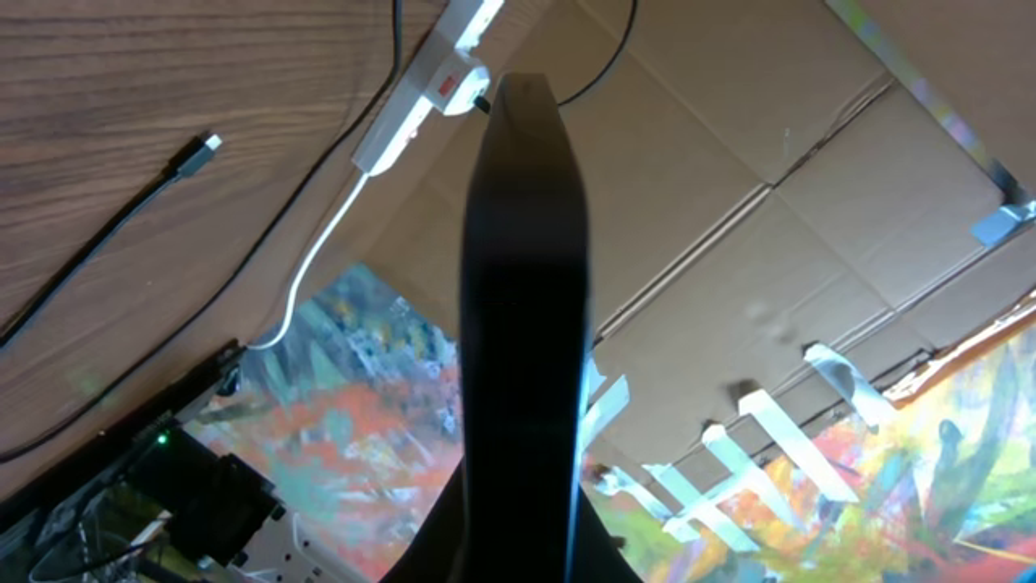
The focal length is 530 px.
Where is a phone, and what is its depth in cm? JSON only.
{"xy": [522, 292], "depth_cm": 4.8}
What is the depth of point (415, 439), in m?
1.194
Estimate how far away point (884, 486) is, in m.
0.999
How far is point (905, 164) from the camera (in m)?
0.777
